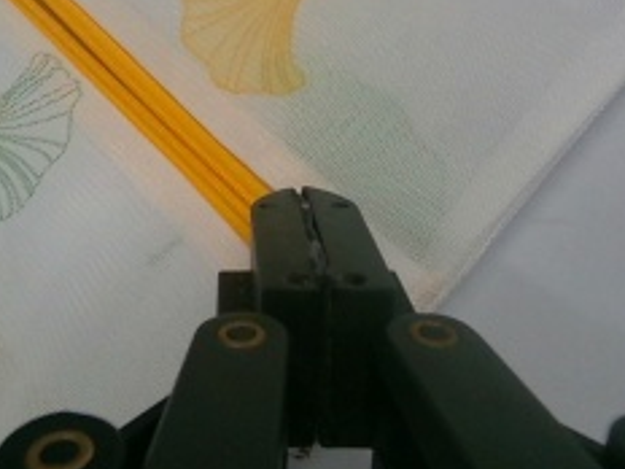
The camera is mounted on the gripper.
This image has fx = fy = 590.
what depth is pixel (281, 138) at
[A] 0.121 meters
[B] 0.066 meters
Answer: A
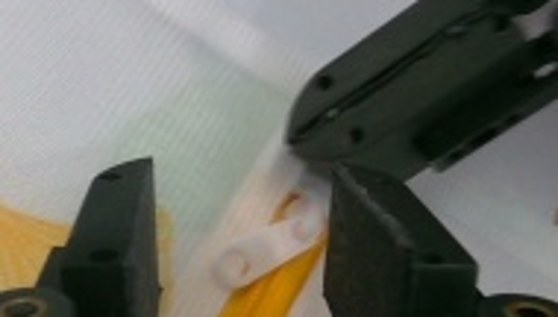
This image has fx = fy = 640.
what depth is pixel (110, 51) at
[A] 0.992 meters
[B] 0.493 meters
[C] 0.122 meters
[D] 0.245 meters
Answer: C
